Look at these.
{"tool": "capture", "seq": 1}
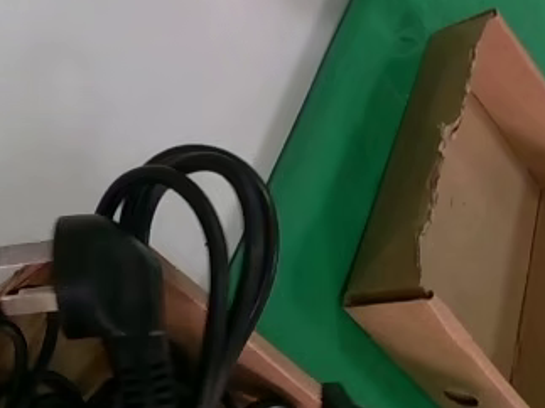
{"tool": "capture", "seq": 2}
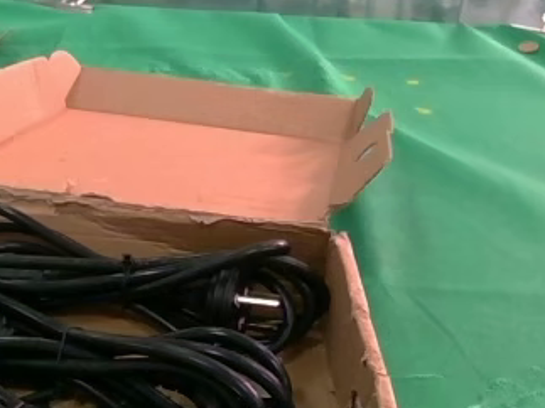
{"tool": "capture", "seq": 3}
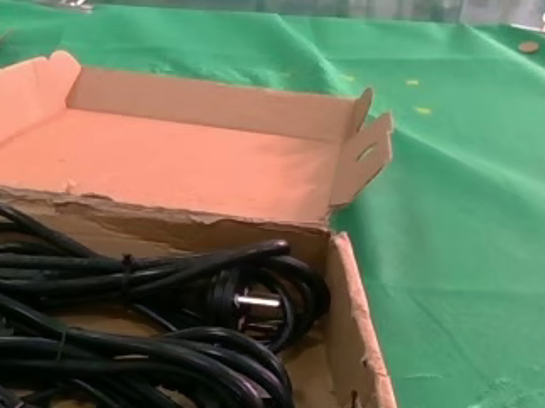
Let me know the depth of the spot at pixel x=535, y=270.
15.6 inches

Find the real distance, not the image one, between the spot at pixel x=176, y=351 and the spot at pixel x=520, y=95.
17.0 inches

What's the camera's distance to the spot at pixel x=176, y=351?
10.5 inches

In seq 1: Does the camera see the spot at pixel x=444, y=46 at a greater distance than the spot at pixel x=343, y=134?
Yes

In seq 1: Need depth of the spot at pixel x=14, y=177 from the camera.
10.0 inches

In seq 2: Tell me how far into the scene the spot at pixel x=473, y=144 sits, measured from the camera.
20.1 inches

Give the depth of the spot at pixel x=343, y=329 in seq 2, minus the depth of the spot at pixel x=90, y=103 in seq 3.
-8.8 inches

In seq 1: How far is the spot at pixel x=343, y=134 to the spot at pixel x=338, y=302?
3.9 inches

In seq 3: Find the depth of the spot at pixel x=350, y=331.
11.3 inches

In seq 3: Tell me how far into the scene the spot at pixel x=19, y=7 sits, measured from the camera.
27.6 inches

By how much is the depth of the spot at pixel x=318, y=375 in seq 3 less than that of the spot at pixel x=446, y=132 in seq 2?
8.1 inches

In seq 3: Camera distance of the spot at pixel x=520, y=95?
23.0 inches

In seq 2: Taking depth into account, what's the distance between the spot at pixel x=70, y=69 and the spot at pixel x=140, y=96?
2.6 inches

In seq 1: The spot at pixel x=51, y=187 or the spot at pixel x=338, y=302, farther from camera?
The spot at pixel x=338, y=302

